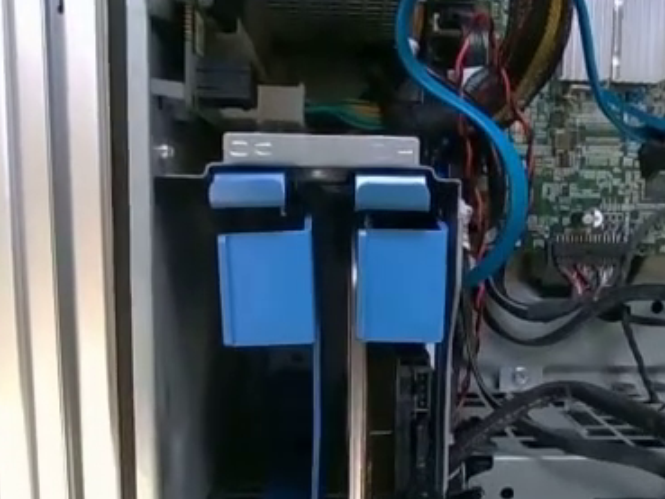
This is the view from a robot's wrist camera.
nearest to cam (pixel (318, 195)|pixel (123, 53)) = pixel (123, 53)
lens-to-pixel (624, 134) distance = 12.0 in
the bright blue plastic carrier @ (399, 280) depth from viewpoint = 6.5 in
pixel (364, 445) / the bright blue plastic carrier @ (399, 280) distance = 1.7 in
